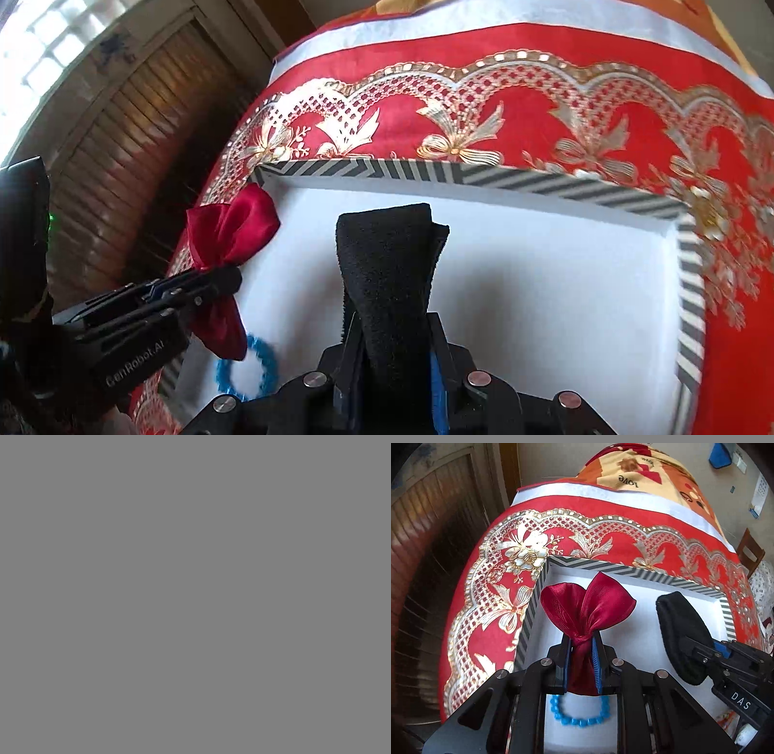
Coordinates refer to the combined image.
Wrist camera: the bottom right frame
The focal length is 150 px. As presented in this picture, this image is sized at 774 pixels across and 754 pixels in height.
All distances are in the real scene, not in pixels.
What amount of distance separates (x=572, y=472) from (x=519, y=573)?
1.722ft

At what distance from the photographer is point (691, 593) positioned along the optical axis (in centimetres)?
20.1

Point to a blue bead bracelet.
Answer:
(580,713)

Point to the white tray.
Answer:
(645,596)

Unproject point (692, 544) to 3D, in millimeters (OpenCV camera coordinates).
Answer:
(256, -126, 248)

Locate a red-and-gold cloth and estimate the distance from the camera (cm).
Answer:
(492, 590), 18.7 cm

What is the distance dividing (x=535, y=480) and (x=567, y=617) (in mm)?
647

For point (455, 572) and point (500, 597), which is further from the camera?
point (455, 572)

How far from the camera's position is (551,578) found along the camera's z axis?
0.192m

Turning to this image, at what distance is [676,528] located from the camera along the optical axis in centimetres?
24.4

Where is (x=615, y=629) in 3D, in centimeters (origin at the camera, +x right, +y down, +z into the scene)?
(4.3, 3.6, 17.6)

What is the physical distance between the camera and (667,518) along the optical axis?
0.245 metres

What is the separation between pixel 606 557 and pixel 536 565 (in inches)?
4.37

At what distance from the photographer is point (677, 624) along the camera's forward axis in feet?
0.379

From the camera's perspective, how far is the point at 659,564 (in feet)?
0.782

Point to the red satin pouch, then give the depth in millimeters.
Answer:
[583,610], 120 millimeters

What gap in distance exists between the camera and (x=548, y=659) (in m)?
0.078

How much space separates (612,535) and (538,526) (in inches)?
5.17

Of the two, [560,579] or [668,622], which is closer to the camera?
[668,622]

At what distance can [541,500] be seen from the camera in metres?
0.236

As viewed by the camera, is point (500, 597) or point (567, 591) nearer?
point (567, 591)
